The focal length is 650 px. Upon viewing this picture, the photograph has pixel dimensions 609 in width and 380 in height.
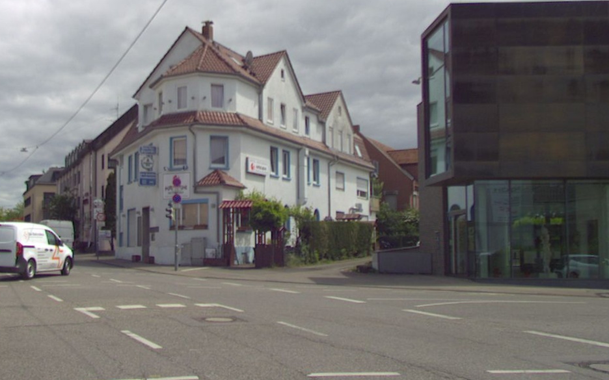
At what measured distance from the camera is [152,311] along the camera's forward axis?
11267 mm

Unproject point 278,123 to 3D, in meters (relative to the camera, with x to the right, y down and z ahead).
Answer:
(-1.71, -3.97, 40.04)

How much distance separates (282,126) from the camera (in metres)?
40.5

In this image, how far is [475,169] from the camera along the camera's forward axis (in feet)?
79.3

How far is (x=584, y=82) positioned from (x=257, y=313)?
17.9 meters

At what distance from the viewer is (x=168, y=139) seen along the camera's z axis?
3473 cm

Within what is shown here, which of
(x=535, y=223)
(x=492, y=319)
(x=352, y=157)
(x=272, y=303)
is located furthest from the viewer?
(x=535, y=223)

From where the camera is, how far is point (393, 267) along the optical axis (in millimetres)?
29539

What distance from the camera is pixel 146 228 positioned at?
3776 centimetres

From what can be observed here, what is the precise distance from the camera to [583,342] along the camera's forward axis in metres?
9.44

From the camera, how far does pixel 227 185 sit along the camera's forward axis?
109 feet

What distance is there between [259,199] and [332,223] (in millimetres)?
7969

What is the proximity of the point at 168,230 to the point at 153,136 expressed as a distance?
5.37 metres

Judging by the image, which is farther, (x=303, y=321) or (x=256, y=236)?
(x=256, y=236)

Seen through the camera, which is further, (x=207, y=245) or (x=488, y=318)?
(x=207, y=245)

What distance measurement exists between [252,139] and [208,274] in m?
10.9

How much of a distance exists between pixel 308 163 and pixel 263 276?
703 inches

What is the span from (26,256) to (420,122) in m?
18.6

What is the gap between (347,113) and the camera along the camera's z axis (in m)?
51.0

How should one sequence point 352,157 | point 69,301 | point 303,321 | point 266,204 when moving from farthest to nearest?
point 352,157 > point 266,204 > point 69,301 > point 303,321

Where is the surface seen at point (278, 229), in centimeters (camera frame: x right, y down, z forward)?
(-132, 186, 3152)

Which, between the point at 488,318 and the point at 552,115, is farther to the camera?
the point at 552,115

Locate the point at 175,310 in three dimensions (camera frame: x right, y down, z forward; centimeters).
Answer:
(-233, 213, 1154)
